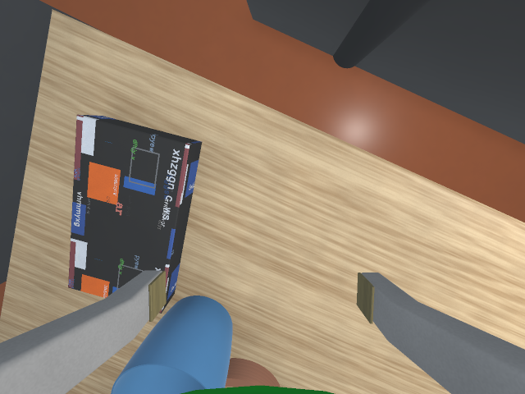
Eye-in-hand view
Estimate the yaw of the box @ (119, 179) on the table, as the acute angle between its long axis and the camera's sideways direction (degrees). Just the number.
76
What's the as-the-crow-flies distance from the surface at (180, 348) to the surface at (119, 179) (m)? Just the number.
0.137
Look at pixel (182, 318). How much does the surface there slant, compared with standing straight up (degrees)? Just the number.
4
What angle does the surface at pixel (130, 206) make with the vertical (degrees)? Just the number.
90
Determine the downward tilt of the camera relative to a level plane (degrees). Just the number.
74
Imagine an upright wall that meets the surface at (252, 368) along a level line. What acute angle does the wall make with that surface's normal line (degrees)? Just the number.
90
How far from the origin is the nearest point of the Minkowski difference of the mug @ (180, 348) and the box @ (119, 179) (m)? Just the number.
0.005
